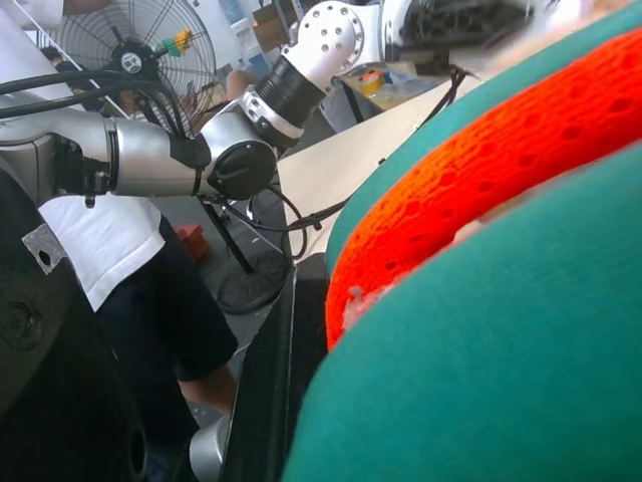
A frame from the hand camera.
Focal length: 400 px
### Please tell me the depth of the person located at (119, 271) as seen from the camera. Report lengths in centimeters.
59.6

### Q: distance between pixel (300, 344) and pixel (342, 420) (centimeters)?
1.6

### how much further back is pixel (171, 250) compared to pixel (80, 112)
Report lengths in centimeters.
39.9

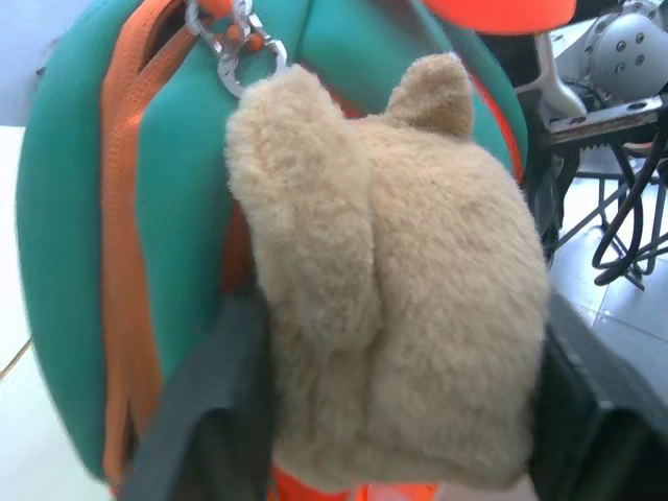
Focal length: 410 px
### Please tell me the depth of the plush animal located at (397, 293) as seen from the camera. Report lengths in centimeters.
6.6

### Q: distance between pixel (545, 305) and the plush animal located at (397, 293) (centimeters)?
2.7

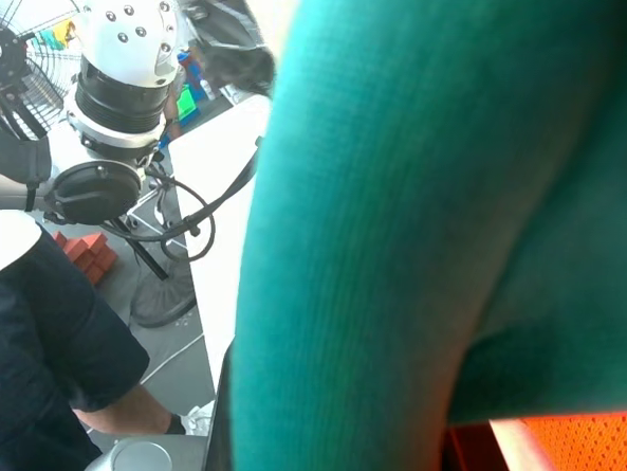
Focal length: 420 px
### Please tell me the depth of pixel (560, 316) as seen from the camera. Report lengths in centimeters.
7.0

### Q: distance between the teal strap located at (391, 245) and pixel (104, 163) (centimeters)?
27.3

